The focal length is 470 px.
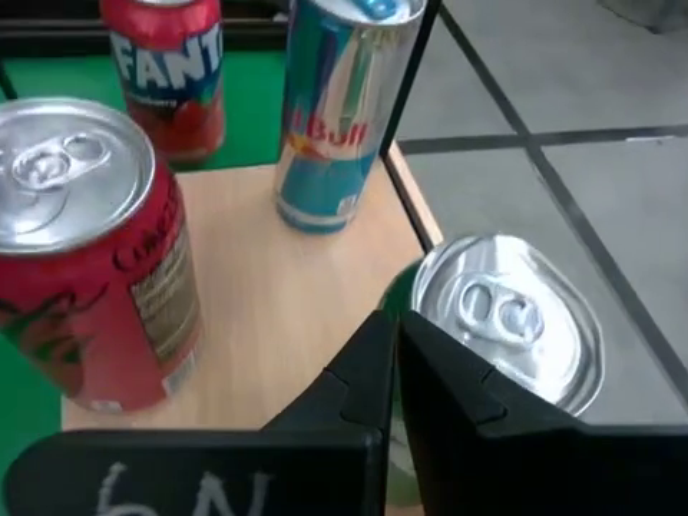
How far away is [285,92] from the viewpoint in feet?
0.704

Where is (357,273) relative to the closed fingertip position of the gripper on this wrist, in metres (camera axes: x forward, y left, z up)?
(0.158, 0.006, 0.010)

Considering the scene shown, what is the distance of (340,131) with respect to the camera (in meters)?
0.208

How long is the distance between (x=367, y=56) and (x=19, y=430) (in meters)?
0.243

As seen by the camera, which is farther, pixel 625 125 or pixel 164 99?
pixel 625 125

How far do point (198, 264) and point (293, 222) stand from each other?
2.23 inches

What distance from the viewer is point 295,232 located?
274 mm

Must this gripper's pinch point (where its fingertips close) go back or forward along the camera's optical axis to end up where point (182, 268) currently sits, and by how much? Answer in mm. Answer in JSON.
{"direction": "forward", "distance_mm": 43}

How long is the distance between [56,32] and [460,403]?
446 millimetres

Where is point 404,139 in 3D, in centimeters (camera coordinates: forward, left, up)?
(163.3, -21.5, 41.5)

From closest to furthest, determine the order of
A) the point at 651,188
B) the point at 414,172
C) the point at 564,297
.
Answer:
1. the point at 564,297
2. the point at 414,172
3. the point at 651,188

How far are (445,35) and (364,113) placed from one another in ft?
7.016

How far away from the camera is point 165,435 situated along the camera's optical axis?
0.120 feet

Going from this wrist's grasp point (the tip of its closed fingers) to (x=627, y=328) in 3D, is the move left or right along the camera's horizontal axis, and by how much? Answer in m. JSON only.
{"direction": "right", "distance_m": 0.825}

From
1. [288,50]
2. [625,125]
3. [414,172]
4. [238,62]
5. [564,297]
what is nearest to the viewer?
[564,297]

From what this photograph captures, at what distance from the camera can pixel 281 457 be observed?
35mm

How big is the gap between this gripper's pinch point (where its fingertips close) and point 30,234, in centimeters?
9.2

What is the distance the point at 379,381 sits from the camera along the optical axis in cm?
7.1

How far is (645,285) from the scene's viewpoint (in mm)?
1454

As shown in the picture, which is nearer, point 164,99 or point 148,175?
point 148,175

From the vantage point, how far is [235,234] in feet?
0.876

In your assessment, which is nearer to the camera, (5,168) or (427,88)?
(5,168)

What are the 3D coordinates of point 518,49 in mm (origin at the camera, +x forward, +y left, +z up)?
(2118, -806, 964)

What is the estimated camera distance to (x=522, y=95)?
6.290 feet

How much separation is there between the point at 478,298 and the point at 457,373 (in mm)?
36

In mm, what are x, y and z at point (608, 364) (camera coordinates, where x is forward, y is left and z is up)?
(1273, -738, -298)

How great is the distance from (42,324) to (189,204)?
15.6 centimetres
